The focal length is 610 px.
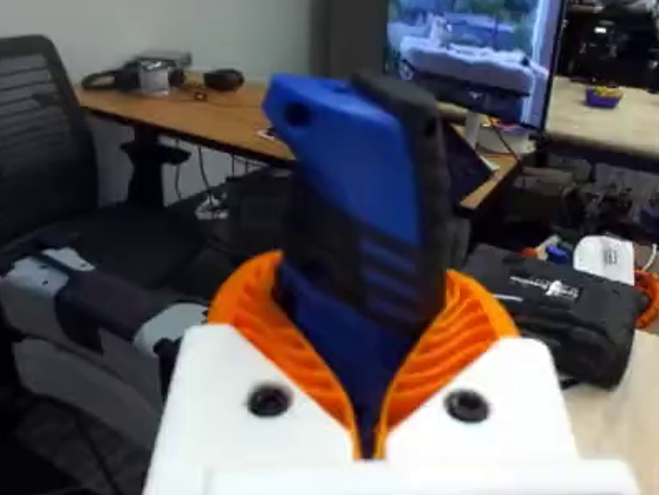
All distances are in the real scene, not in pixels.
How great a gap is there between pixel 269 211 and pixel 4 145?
3.251 feet

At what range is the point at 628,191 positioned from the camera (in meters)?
2.85

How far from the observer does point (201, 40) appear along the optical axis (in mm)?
2407

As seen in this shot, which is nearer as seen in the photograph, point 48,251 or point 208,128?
point 48,251

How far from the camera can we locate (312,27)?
2962mm

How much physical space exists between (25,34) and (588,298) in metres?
1.80

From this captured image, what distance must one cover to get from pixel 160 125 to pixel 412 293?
5.232 ft

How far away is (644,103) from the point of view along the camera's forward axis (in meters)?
2.39

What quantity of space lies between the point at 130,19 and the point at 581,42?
74.48 inches

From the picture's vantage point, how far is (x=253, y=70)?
2691mm

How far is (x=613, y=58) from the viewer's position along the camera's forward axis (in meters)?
2.52

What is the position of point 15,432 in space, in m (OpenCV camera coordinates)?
(-0.797, 0.471, 1.580)

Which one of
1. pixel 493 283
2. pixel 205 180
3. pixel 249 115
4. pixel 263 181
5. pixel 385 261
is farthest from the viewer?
pixel 205 180

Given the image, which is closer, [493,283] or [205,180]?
[493,283]

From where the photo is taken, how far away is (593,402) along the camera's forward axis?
0.70 meters

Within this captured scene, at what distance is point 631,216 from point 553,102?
0.77 m

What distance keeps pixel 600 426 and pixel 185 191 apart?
218.2 cm

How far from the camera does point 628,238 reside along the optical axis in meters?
2.55

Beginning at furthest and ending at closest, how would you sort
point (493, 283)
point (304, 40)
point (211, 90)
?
point (304, 40), point (211, 90), point (493, 283)

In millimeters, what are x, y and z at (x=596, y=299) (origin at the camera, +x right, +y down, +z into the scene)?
(338, 66, 760)

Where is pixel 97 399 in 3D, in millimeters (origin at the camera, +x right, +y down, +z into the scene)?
(-171, 112, 455)

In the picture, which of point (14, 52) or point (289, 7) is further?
point (289, 7)

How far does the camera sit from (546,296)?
764 millimetres
